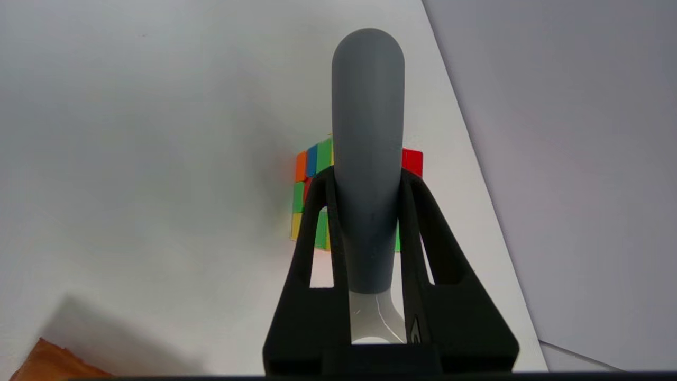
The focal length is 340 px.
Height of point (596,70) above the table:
10 centimeters.
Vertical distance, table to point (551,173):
6 centimeters.
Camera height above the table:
21 centimeters.
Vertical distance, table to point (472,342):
16 centimeters.
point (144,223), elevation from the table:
0 centimeters.
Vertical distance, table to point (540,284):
3 centimeters.
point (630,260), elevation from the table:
9 centimeters.
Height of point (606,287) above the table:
8 centimeters.
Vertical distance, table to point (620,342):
7 centimeters.
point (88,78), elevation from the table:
0 centimeters.
